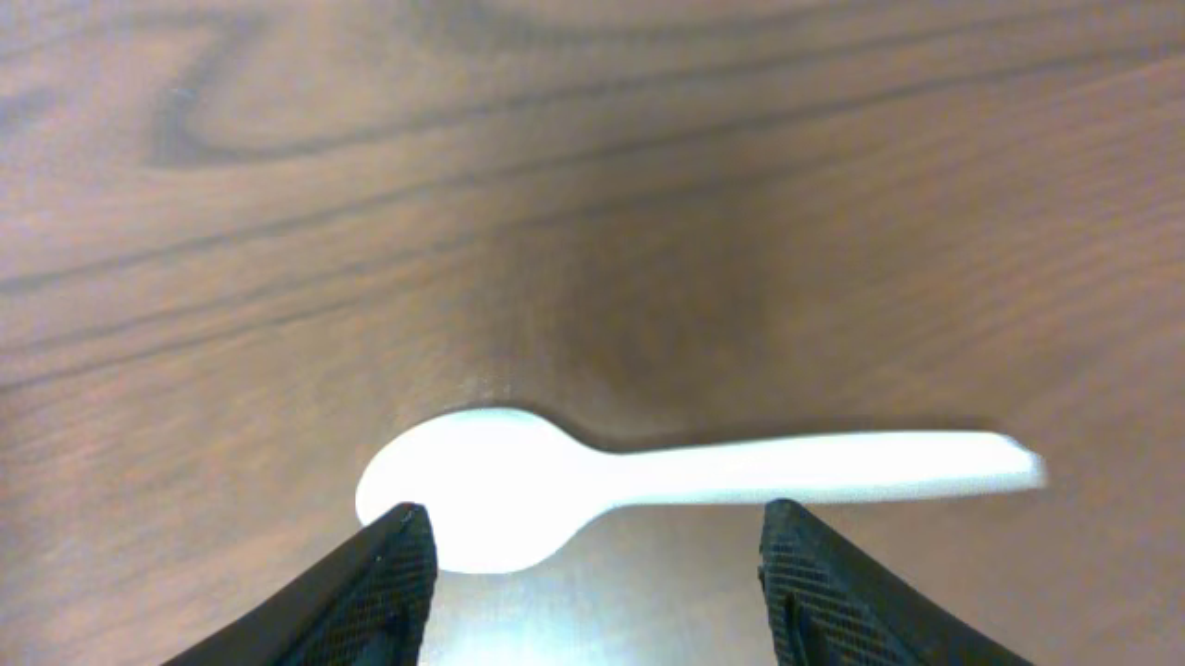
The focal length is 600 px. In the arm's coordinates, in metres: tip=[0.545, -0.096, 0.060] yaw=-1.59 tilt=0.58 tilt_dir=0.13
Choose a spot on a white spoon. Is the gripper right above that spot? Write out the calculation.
White spoon: at (511, 483)
Going straight down, the gripper lands at: (611, 498)
Error right in the image: about -0.026 m
Error up in the image: about 0.003 m
Image right, in the arm's axes = (cos(yaw), sin(yaw)) = (cos(-1.59), sin(-1.59)) = (-0.019, -1.000)
Image up, in the arm's axes = (-sin(yaw), cos(yaw)) = (1.000, -0.019)
Move = error right * image right + error up * image up = -0.026 * (-0.019, -1.000) + 0.003 * (1.000, -0.019) = (0.003, 0.026) m
Goal = tip + move = (0.545, -0.096) + (0.003, 0.026) = (0.548, -0.070) m
Length of the move = sqrt(0.003^2 + 0.026^2) = 0.026 m
Lined up (within 0.02 m)? 0.026 >= 0.02, so no
